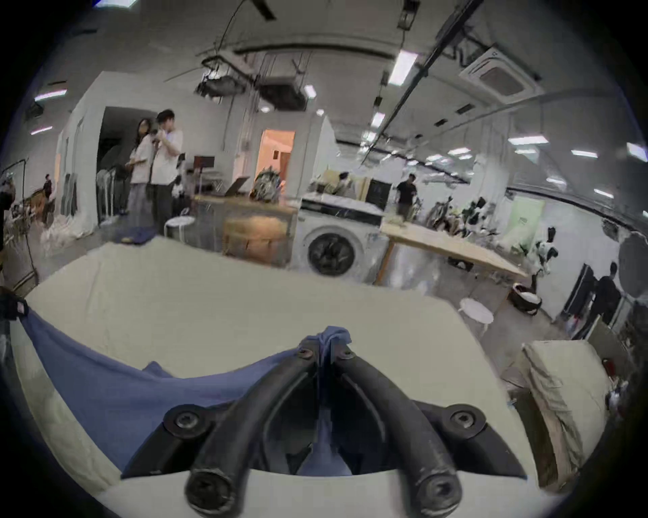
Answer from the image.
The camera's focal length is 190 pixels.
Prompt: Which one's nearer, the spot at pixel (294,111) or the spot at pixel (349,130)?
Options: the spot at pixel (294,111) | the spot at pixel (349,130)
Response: the spot at pixel (294,111)

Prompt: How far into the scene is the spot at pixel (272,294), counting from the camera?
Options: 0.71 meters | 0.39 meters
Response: 0.71 meters

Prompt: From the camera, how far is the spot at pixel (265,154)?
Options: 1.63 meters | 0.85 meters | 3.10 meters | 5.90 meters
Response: 5.90 meters

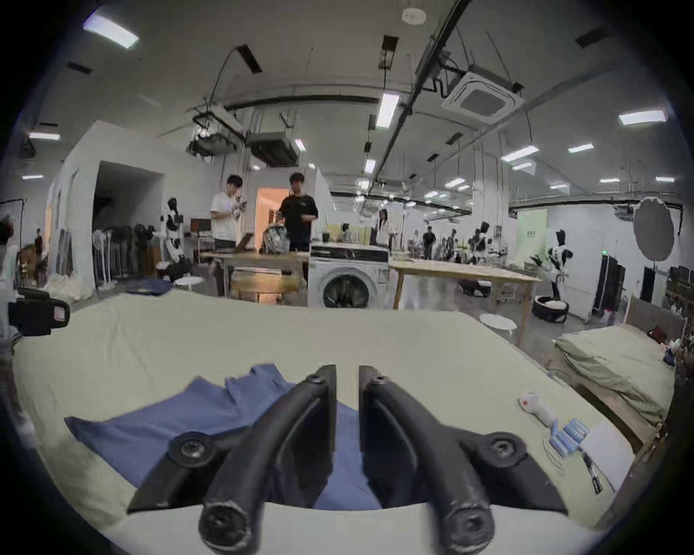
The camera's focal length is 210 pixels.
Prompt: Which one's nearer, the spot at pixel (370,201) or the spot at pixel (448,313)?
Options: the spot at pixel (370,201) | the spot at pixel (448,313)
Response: the spot at pixel (448,313)

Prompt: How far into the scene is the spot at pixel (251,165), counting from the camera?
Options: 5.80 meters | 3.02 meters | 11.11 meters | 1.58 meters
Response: 5.80 meters

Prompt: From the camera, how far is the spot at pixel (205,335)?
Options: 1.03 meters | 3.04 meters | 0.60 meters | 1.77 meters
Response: 0.60 meters

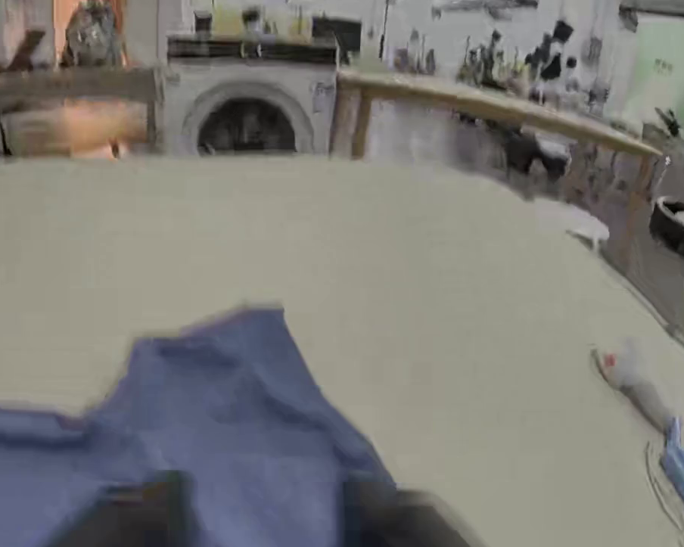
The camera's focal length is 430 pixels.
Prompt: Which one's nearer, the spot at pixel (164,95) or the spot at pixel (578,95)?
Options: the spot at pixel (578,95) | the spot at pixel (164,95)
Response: the spot at pixel (164,95)

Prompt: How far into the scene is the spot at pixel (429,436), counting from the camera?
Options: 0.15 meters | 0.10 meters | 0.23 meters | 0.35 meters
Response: 0.35 meters

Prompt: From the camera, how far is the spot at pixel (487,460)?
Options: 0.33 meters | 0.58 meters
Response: 0.33 meters

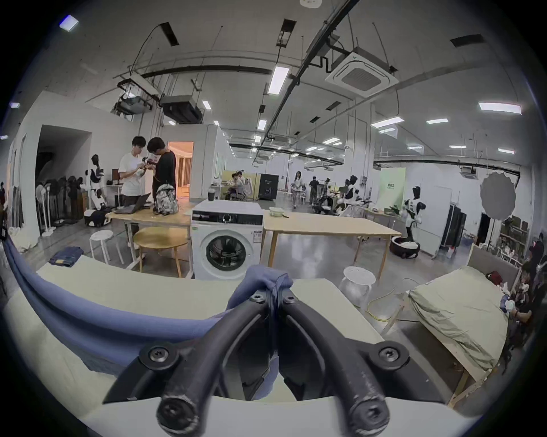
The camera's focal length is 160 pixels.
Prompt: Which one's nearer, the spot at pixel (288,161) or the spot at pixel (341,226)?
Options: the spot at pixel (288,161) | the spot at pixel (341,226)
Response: the spot at pixel (341,226)

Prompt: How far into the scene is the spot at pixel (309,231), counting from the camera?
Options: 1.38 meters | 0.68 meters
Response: 1.38 meters

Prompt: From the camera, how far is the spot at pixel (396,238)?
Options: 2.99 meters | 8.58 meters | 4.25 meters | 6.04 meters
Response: 2.99 meters

